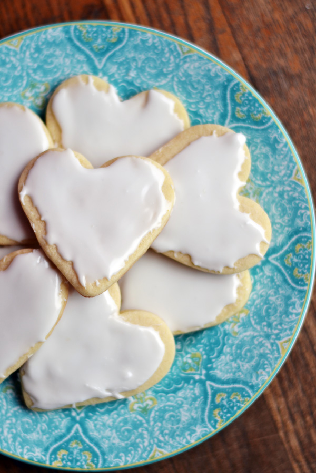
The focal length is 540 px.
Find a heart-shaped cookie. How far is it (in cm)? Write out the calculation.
Location: (95, 213)
Endpoints: (22, 204), (165, 223)
Size in the image = √((165 − 22)² + (223 − 204)²) = 144 px
True size ≈ 7.0 cm
Depth = focal length × true size / size in the image = 540 × 7.0 / 144 = 26.2 cm
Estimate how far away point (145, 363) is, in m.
0.276
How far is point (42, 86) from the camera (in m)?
0.291
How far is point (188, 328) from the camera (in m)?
0.283
